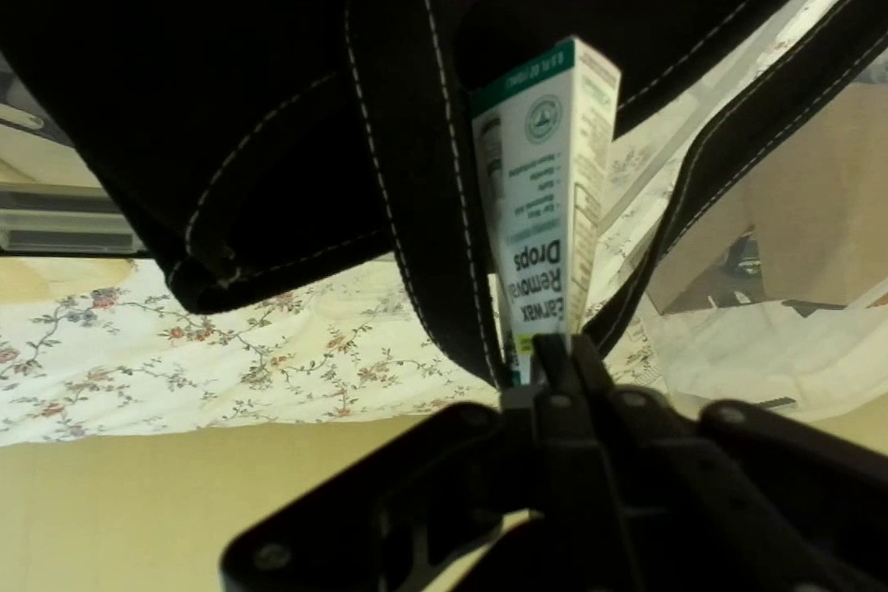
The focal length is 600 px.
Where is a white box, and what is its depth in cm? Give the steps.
Position in the image: (533, 205)
Opposite edges: (483, 203), (600, 214)
Apparent size = √((600 − 483)² + (214 − 203)²) = 118 px
Actual size ≈ 3.4 cm
Distance = focal length × actual size ÷ apparent size = 600 × 3.4 ÷ 118 = 17.3 cm
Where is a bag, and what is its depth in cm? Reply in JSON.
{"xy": [289, 164], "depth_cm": 19.2}
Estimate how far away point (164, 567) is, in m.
0.84
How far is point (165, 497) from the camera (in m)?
0.89
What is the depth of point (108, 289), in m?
0.57
